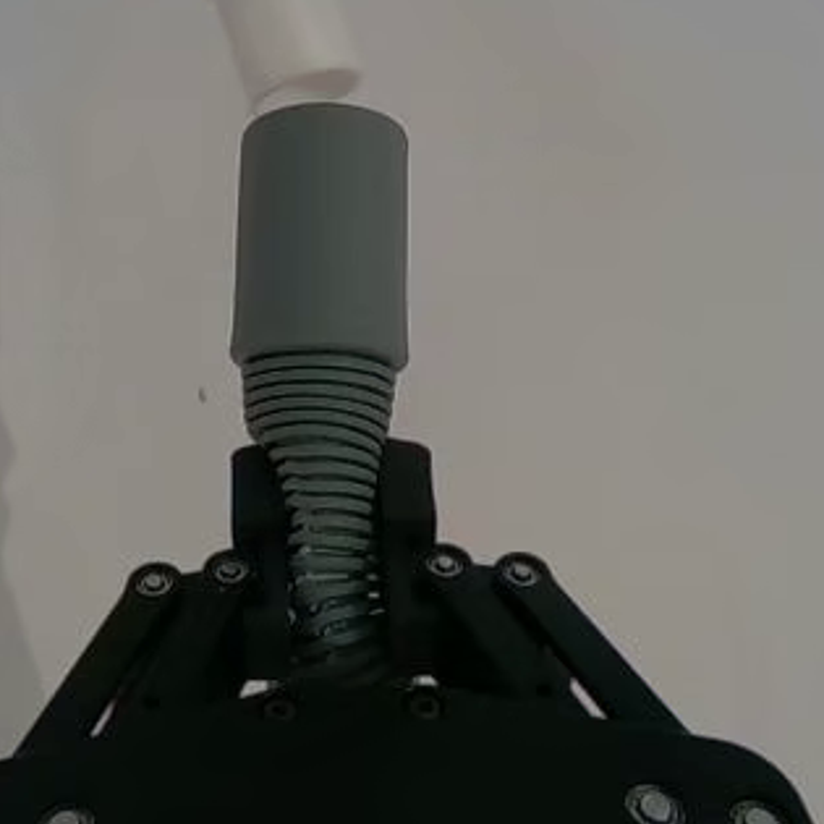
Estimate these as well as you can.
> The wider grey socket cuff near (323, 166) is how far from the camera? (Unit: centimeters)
17.0 centimeters
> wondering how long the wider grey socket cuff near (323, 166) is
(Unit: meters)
0.043 meters
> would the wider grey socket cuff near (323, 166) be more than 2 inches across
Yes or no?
no
